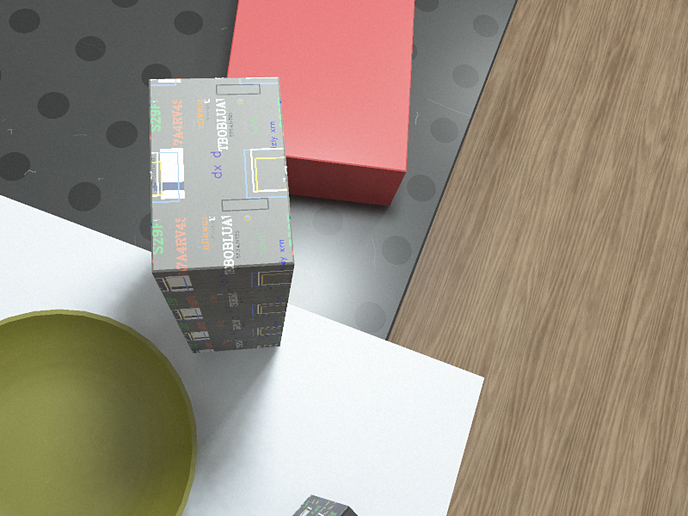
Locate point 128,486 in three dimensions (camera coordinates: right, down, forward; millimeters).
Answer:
(-133, 141, 412)

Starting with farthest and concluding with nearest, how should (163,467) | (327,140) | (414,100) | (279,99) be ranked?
(414,100), (327,140), (163,467), (279,99)

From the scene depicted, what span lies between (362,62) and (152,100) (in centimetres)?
20.7

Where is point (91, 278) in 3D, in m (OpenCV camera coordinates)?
(-0.172, 0.014, 0.453)

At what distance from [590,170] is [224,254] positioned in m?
1.38

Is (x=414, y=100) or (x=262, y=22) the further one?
(x=414, y=100)

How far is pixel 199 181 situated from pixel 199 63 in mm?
266

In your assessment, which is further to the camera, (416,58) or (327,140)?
(416,58)

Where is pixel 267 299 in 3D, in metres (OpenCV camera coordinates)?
(-0.038, 0.021, 0.331)

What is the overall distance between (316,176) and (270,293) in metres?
0.16

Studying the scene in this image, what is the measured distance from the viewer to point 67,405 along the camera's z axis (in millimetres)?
422

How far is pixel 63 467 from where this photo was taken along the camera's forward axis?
410 millimetres

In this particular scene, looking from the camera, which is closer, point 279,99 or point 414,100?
point 279,99

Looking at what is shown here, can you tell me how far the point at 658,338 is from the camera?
1.39 metres

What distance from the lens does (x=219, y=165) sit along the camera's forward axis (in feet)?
0.94

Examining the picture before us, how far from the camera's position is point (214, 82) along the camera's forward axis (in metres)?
0.30

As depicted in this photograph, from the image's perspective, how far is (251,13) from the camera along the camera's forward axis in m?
0.47

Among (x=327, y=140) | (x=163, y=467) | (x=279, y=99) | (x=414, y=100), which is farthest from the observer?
(x=414, y=100)

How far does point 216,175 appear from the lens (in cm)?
28.6

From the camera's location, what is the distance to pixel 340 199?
0.49 metres

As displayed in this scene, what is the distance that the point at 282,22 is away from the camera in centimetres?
46.6

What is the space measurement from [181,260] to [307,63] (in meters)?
0.23

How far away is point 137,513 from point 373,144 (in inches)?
10.83
